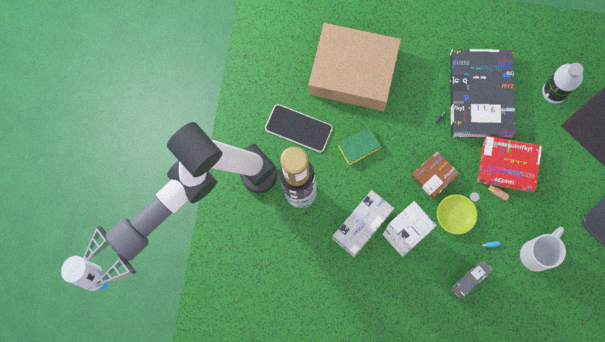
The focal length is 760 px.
Find the distance between the box at <408, 229> and the camera. I need it in cm. A rough figure will do. Digits only.
=> 159
What's the distance between the spot at pixel <195, 320> and the bowl at <456, 214>, in cm? A rough figure will do. Digits only.
=> 66
Which is the closer of the two, the bowl at <456, 214> or the can at <295, 166>?
=> can
For this photo, is the spot at pixel <482, 194> or the spot at pixel <149, 184> closer to the camera?
=> spot at pixel <482, 194>
Quick sanity check: the spot at pixel <12, 293> more than 100 centimeters out from the camera?
=> Yes.
is the spot at pixel <195, 320> closer than 400 centimeters to the camera
=> Yes.
